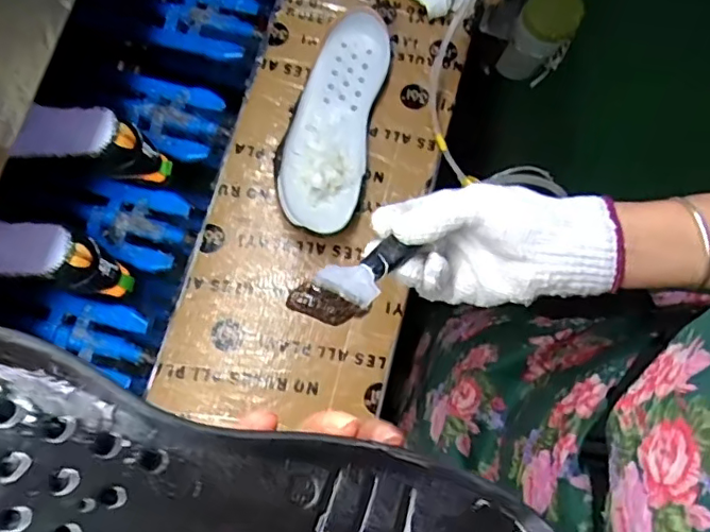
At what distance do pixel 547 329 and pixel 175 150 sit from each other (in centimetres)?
45.6

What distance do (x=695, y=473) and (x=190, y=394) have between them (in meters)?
0.465

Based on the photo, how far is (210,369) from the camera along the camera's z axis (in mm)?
607

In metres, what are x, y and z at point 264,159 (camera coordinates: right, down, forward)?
(-0.102, -0.119, 0.661)

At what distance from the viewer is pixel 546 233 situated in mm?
391

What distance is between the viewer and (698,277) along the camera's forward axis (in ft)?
1.318

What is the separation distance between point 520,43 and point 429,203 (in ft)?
1.597

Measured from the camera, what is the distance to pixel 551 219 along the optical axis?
0.394 metres

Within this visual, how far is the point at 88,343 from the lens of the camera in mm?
626

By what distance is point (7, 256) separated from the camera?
572 millimetres

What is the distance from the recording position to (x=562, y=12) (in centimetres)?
73.5

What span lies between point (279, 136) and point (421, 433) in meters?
0.350

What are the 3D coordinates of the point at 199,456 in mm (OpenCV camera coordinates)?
(-57, 69, 215)

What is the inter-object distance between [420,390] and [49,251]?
1.359 ft

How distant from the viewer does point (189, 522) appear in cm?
20.8

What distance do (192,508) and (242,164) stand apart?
0.494 metres

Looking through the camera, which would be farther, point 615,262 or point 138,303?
point 138,303

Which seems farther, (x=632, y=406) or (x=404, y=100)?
(x=404, y=100)

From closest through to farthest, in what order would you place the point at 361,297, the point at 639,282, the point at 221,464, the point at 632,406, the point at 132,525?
the point at 132,525 → the point at 221,464 → the point at 632,406 → the point at 361,297 → the point at 639,282

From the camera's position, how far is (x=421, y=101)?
69.5 centimetres

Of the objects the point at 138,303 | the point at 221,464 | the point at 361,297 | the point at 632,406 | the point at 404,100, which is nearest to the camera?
the point at 221,464

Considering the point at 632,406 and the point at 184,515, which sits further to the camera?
the point at 632,406

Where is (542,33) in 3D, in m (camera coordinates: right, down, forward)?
(0.232, -0.290, 0.758)
